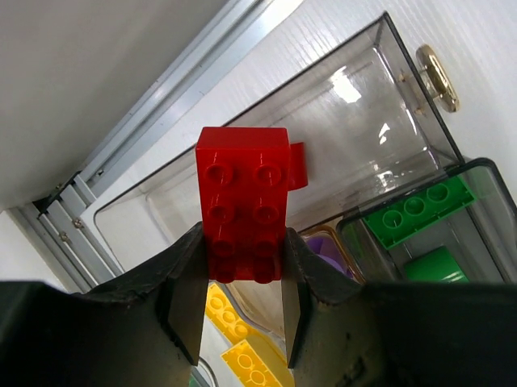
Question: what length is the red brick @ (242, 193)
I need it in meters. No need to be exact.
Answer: 0.06 m

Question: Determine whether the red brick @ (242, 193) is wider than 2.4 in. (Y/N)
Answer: N

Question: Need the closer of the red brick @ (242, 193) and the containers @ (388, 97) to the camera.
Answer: the red brick

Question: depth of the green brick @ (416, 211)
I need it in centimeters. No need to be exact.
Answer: 21 cm

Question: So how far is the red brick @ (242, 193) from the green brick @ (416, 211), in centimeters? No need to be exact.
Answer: 14 cm

